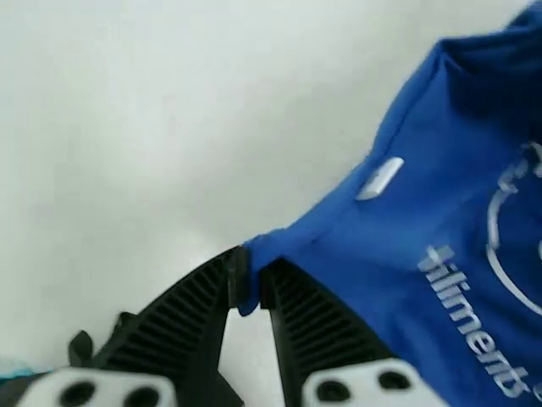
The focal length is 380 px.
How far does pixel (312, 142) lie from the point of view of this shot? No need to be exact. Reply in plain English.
I'd say 24 centimetres.
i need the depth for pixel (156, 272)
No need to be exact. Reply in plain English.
27 centimetres from the camera.
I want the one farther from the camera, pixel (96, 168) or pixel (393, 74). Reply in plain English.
Pixel (96, 168), by depth.
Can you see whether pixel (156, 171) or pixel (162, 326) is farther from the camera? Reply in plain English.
That would be pixel (156, 171).
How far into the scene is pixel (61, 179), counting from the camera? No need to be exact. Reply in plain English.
Roughly 29 centimetres from the viewpoint.
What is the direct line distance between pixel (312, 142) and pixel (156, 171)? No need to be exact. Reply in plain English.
Approximately 11 centimetres.
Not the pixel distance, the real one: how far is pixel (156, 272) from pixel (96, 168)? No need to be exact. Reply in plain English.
Estimated: 9 centimetres.
